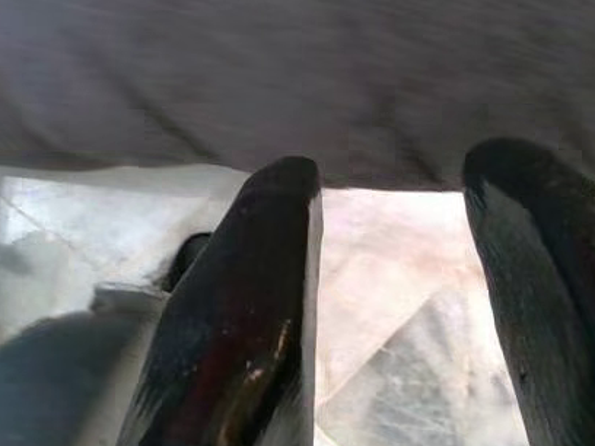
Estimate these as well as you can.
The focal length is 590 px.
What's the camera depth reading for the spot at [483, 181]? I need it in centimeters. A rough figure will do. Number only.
9

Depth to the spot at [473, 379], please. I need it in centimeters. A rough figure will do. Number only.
68

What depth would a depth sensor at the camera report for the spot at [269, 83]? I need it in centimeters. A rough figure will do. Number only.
12

